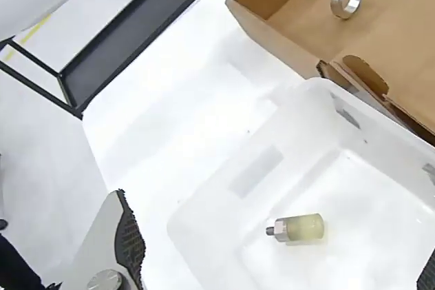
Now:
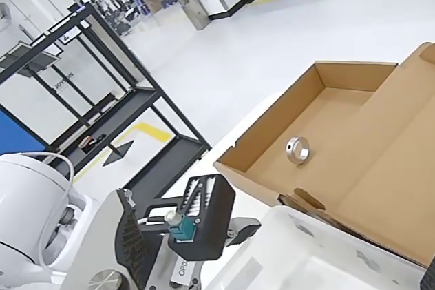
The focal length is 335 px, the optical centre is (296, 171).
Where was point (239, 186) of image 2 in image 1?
[259, 40]
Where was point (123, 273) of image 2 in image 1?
on the gripper
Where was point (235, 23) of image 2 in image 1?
out of view
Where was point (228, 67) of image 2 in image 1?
out of view
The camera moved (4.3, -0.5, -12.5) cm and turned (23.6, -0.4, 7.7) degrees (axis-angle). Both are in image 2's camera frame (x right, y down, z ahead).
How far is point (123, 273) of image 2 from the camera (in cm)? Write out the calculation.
In image 1: it moves with the camera, so can't triangulate
Depth by eye: about 8.7 cm
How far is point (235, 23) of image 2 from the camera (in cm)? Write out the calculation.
In image 1: out of view, so can't triangulate
Depth by eye: about 414.3 cm
